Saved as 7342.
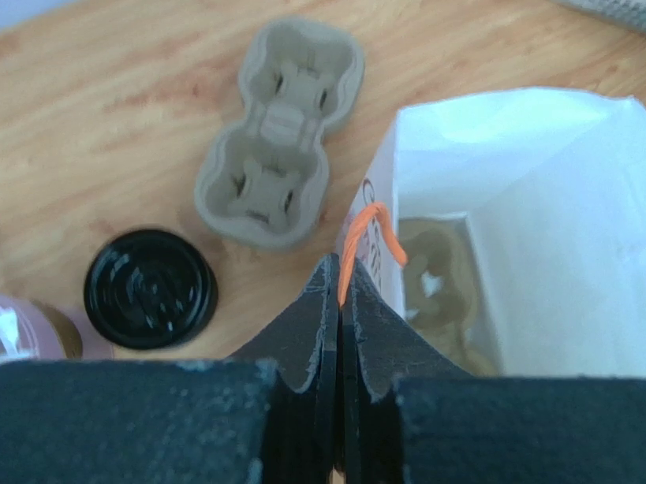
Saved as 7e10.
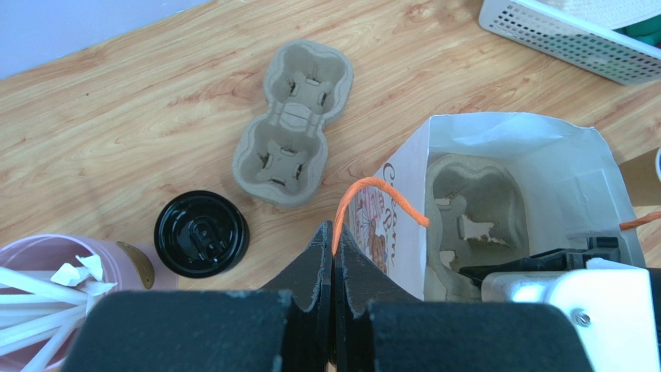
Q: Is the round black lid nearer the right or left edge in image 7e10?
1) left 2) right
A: 1
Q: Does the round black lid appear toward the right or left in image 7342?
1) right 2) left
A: 2
